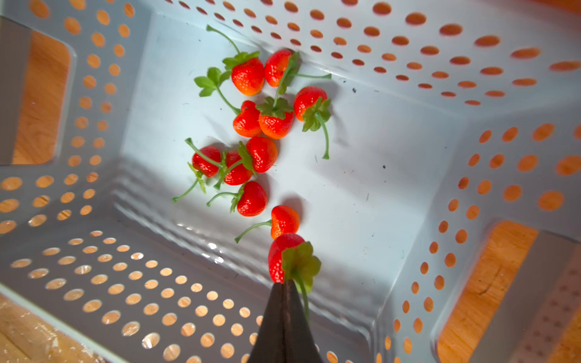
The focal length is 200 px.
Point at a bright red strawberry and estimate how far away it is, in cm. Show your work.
Position in the image: (247, 126)
Edges: (234, 120), (258, 118)
Apparent size = sqrt((258 - 234)**2 + (120 - 118)**2) = 24 px
True size ~ 1.9 cm
Distance from the camera = focal length * true size / apparent size = 200 * 1.9 / 24 = 15.8 cm
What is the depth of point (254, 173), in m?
0.16
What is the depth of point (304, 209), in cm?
17.2
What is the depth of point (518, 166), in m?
0.10
